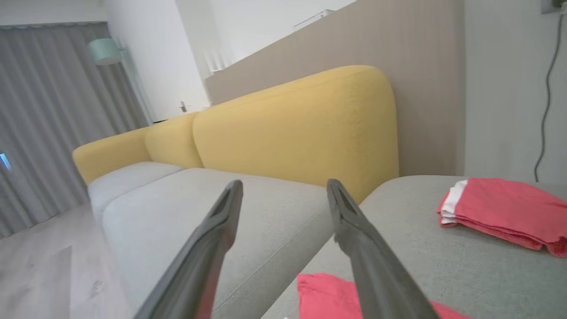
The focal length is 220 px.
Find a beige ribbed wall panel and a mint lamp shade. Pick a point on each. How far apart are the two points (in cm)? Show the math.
Beige ribbed wall panel: pixel (398, 40), depth ≈ 69.4 cm
Mint lamp shade: pixel (104, 50), depth ≈ 219.1 cm
Gap in the image plane ≈ 240.7 cm
Depth gap = 219.1 − 69.4 = 149.7 cm
Total distance = √(gap in the image plane² + depth gap²) = √(240.7² + 149.7²) = 283.5 cm
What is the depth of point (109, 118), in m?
2.678
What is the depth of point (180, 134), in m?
1.461
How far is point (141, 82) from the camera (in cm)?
251.3
